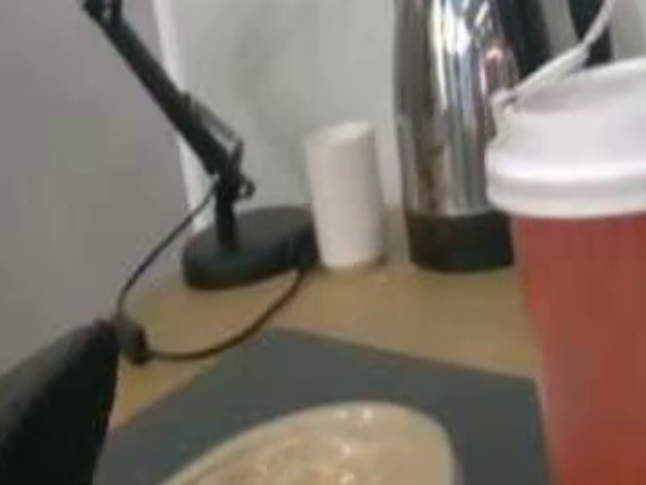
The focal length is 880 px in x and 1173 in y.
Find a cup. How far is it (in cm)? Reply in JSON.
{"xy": [345, 195], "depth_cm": 82.3}
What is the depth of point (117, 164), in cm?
127.0
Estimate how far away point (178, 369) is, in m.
0.730
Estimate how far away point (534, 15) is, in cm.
77.1
